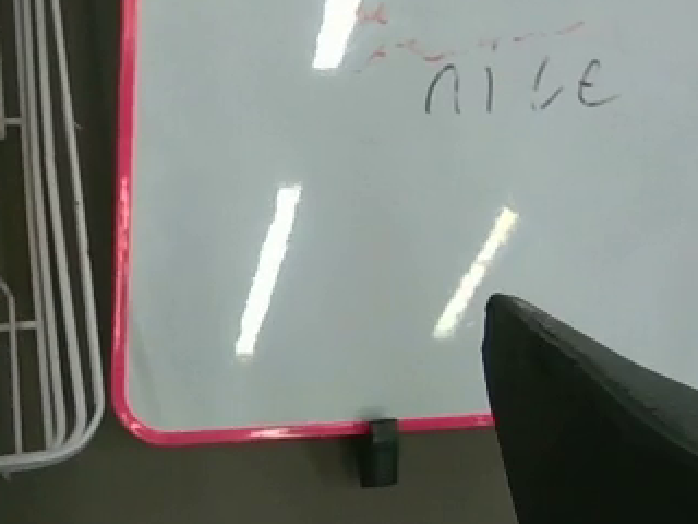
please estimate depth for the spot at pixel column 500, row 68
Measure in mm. Approx. 386 mm.
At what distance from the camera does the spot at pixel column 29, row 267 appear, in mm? Approx. 403 mm.
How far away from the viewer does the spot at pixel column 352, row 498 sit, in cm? Approx. 41.6 cm.
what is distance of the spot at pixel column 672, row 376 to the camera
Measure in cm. Approx. 45.8 cm.
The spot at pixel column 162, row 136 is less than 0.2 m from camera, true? No.
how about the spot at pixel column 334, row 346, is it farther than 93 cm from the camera No.
